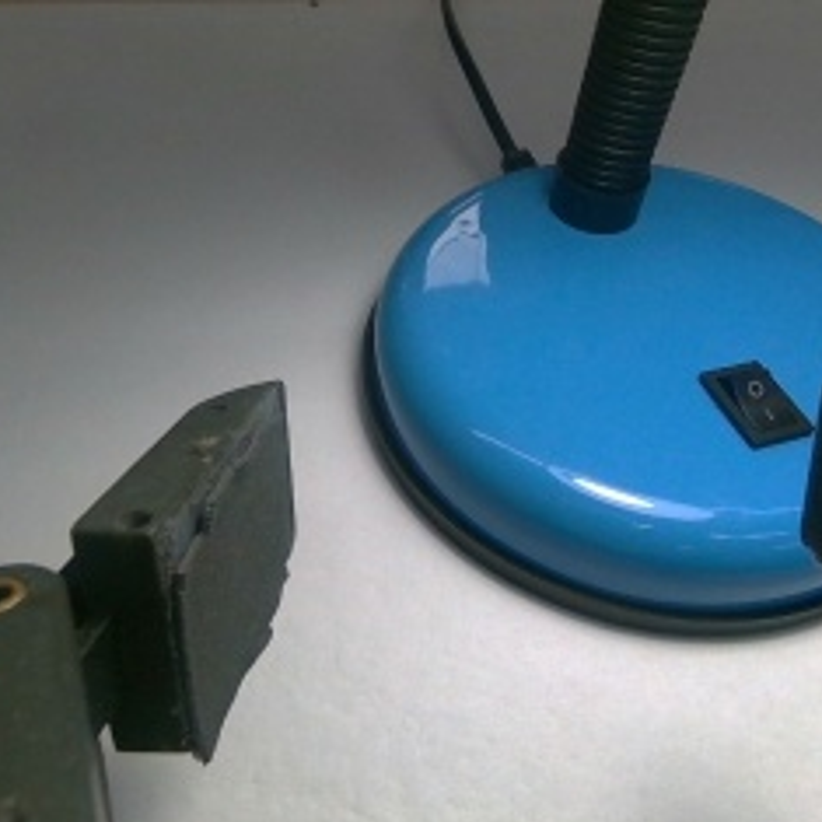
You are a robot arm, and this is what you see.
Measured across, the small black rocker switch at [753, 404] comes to 1.9 cm.
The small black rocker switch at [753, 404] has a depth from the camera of 15.5 cm.
